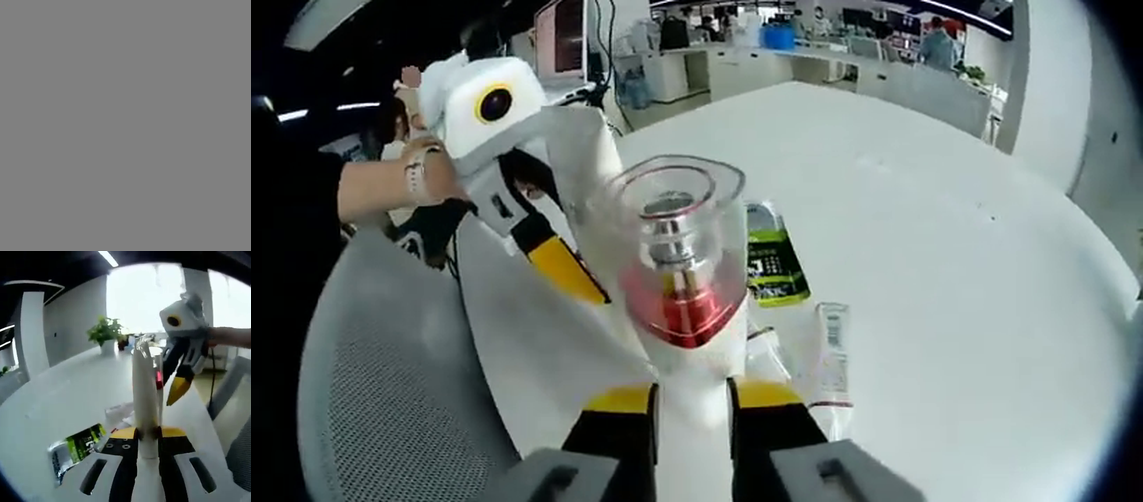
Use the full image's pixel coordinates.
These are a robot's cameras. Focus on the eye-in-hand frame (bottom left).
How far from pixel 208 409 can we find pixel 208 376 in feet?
7.001

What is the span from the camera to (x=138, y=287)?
5.841 feet

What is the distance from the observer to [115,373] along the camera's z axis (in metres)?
0.526

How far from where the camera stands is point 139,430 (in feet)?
0.333

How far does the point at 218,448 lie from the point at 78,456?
0.885 feet

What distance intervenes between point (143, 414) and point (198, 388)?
1.844m

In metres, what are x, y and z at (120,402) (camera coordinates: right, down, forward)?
(-0.015, 0.074, 0.316)

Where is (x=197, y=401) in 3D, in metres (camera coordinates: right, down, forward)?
(0.199, 0.070, 0.258)

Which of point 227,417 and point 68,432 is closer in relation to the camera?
point 68,432

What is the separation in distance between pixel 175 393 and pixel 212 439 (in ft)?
0.446

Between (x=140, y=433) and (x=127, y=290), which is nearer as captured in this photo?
(x=140, y=433)

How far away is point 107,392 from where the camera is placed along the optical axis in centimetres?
38.0

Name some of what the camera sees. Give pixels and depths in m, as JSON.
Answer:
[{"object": "green sachet", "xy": [78, 444], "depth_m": 0.187}, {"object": "bottle", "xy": [158, 376], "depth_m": 0.136}, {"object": "tall white tube", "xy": [143, 392], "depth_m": 0.086}, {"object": "potted plant", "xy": [104, 332], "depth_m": 0.917}]

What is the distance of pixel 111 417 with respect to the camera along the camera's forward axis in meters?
0.244

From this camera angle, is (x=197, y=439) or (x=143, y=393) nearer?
(x=143, y=393)

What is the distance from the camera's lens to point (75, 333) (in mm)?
2358

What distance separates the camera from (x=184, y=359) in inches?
6.38

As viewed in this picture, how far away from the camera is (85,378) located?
519 millimetres
